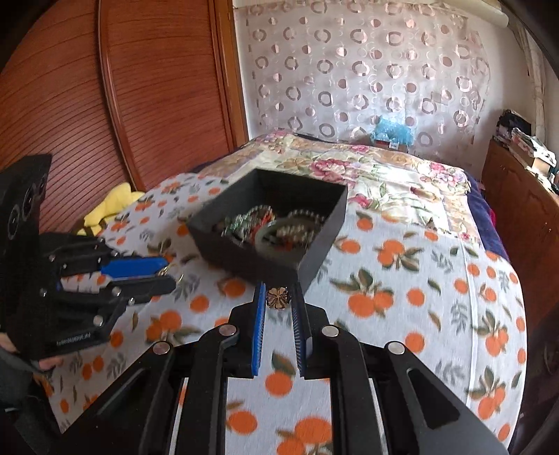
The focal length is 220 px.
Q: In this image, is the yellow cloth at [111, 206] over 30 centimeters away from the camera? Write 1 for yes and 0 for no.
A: 1
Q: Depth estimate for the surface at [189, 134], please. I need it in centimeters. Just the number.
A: 100.2
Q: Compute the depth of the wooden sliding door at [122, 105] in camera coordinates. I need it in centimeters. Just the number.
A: 59.3
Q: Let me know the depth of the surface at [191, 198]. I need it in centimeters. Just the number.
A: 35.6
